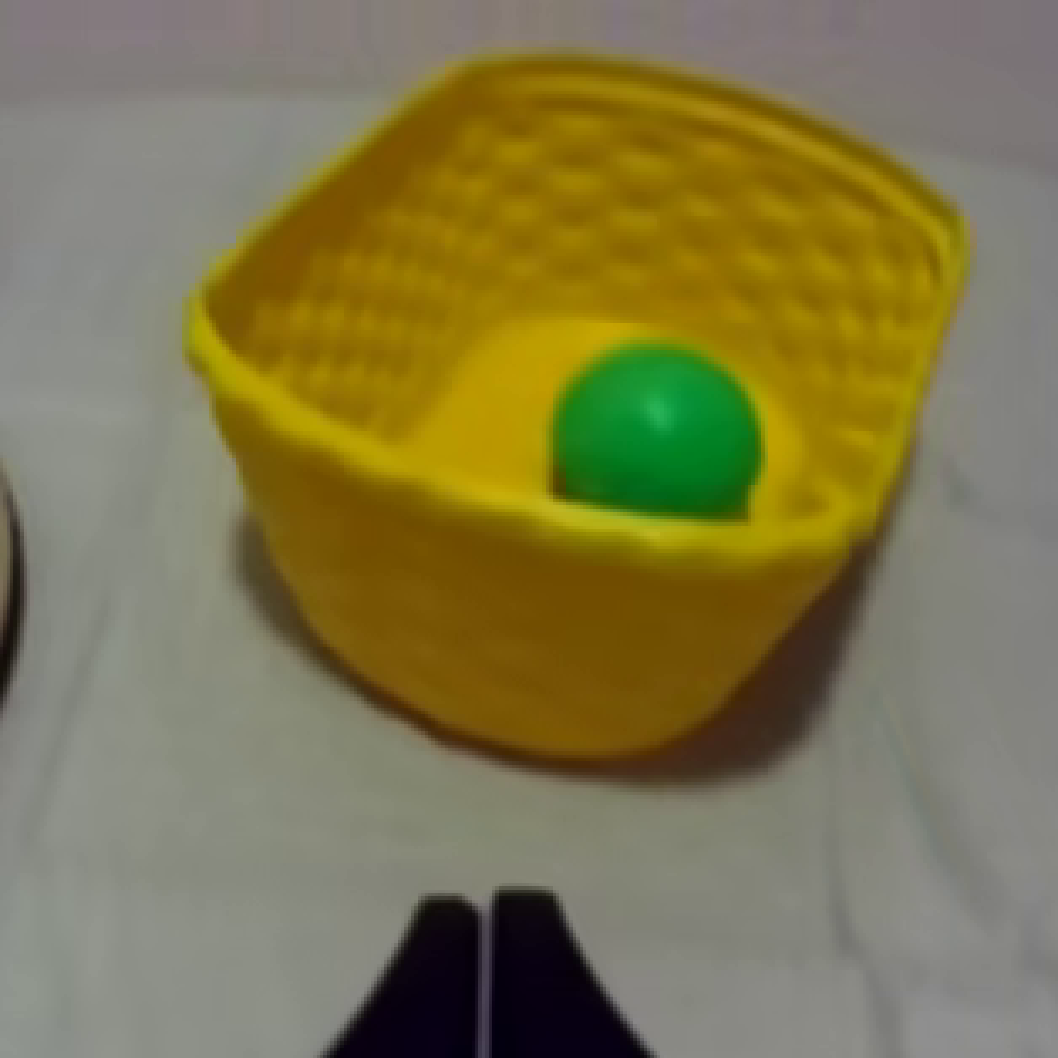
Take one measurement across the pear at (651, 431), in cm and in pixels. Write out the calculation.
Actual size ≈ 6.0 cm
Opposite edges: (554, 431), (759, 431)
Apparent size = 759 - 554 = 205 px
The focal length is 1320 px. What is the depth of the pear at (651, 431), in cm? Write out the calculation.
Depth = focal length × actual size / apparent size = 1320 × 6.0 / 205 = 38.6 cm
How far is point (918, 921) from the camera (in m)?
0.343
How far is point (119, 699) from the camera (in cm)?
36.9
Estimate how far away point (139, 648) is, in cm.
38.1
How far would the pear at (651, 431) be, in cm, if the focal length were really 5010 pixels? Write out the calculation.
Depth = focal length × actual size / apparent size = 5010 × 6.0 / 205 = 146.6 cm
